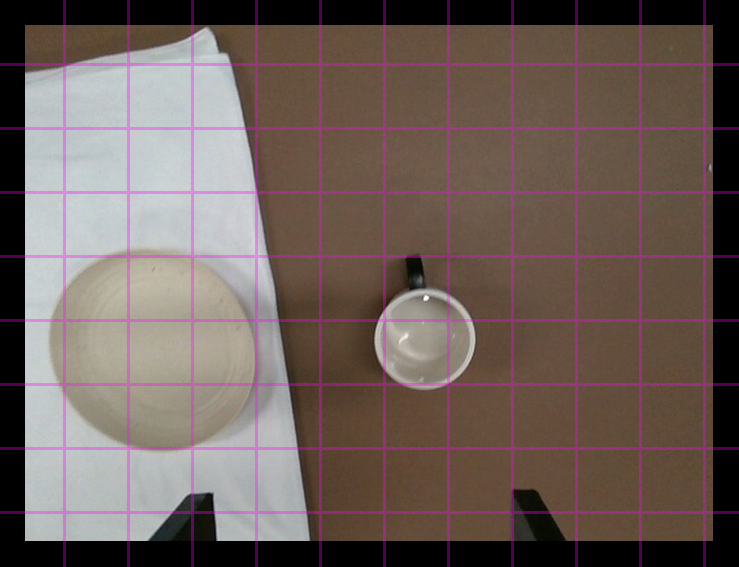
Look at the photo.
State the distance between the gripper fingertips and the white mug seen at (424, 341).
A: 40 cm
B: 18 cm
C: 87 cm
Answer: A: 40 cm
